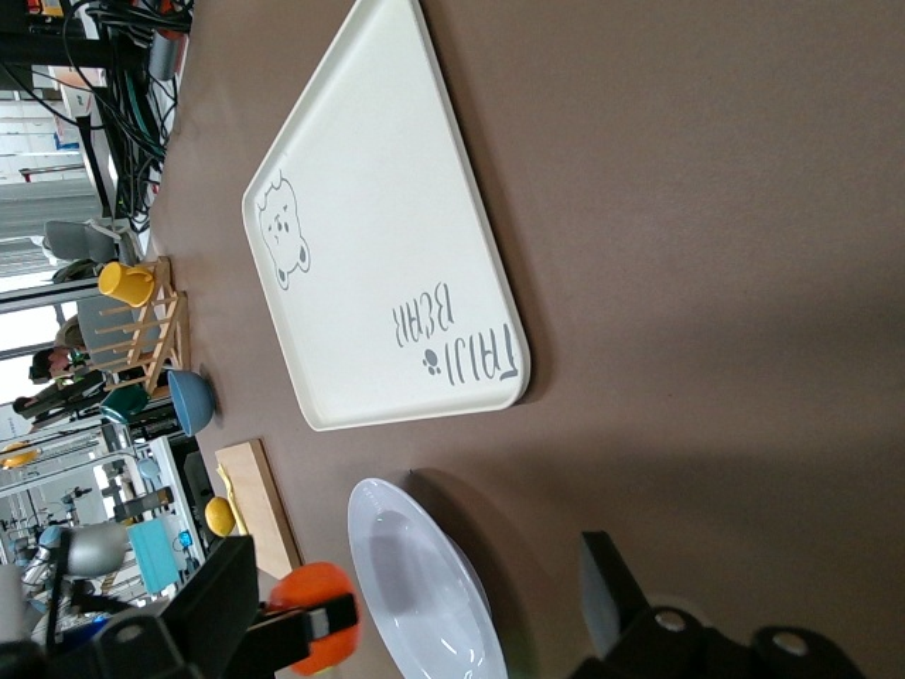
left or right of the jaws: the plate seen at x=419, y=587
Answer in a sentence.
The lateral correction needed for the plate seen at x=419, y=587 is to the left.

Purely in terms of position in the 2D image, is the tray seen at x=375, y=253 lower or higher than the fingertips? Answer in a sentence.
The tray seen at x=375, y=253 is higher in the 2D image.

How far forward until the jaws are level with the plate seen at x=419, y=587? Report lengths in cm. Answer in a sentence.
The remaining forward travel before the fingers are even with the plate seen at x=419, y=587 is 30.1 cm.

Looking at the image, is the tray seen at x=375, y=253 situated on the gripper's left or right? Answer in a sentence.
To bring the tool in line with the tray seen at x=375, y=253, nudge it left.

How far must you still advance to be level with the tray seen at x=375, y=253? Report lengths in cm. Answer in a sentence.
Along the tool axis, the tray seen at x=375, y=253 sits beyond the tool tip by 26.2 cm.

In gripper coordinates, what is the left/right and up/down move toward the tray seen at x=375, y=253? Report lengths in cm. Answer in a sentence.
The sideways and vertical offset from the gripper's axis to the tray seen at x=375, y=253 is 4.7 cm left and 9.6 cm up.

